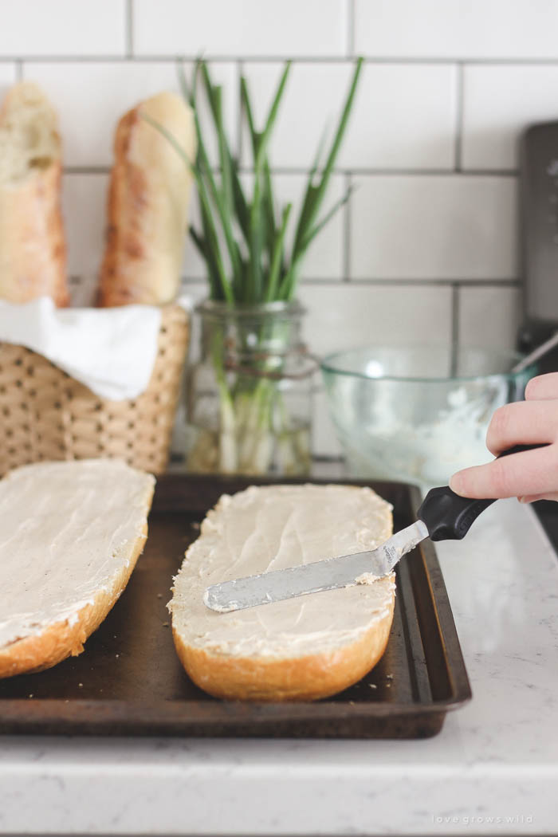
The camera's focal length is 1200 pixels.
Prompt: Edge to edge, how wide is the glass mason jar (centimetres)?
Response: Roughly 9.4 cm

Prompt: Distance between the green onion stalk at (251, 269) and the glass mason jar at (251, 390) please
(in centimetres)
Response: Roughly 9.1 cm

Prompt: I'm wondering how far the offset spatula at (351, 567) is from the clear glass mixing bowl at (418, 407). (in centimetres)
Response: Roughly 20.8 cm

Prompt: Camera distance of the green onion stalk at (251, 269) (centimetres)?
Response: Roughly 89.3 cm

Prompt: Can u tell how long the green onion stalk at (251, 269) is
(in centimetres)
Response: Roughly 29.6 cm

